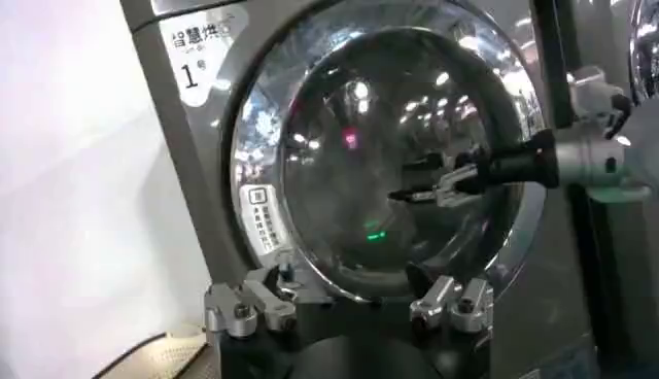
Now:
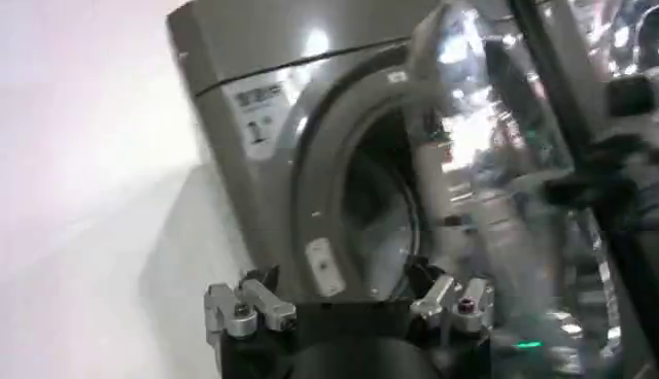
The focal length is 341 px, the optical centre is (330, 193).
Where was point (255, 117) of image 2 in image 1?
[191, 60]
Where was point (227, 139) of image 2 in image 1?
[163, 81]
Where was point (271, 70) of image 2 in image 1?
[210, 8]
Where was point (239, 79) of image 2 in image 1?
[177, 16]
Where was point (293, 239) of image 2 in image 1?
[225, 186]
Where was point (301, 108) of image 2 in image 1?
[240, 53]
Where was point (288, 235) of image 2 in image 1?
[220, 182]
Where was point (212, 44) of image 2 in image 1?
out of view
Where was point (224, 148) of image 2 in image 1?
[161, 91]
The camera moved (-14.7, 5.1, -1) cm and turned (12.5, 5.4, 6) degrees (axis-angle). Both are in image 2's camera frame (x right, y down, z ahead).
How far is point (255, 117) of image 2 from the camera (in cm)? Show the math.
Match in image 1: (191, 60)
Lens distortion: small
Without the rotation = (191, 60) rotated by (-12.5, -5.4, -6) degrees = (151, 153)
Shift in x = 151 - 255 = -104 px
Pixels from centre = 151 - 330 = -179 px
Depth = (focal length * move right - pixels from centre * move ahead) / shift = (341 * (-14.7) - (-179) * (-1)) / (-104) = (-5012.7 - 179) / (-104) = -5191.7 / (-104) = 49.9 cm
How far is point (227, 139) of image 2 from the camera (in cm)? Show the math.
Match in image 1: (163, 81)
Lens distortion: small
Without the rotation = (163, 81) rotated by (-12.5, -5.4, -6) degrees = (122, 175)
Shift in x = 122 - 227 = -105 px
Pixels from centre = 122 - 330 = -208 px
Depth = (focal length * move right - pixels from centre * move ahead) / shift = (341 * (-14.7) - (-208) * (-1)) / (-105) = (-5012.7 - 208) / (-105) = -5220.7 / (-105) = 49.7 cm
